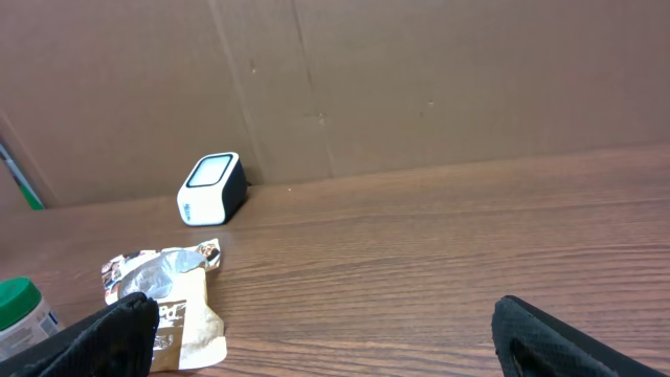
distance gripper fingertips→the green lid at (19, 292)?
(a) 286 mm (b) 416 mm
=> (b)
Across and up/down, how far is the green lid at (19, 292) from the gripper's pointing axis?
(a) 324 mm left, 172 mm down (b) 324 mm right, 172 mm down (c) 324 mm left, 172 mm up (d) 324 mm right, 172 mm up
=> (a)
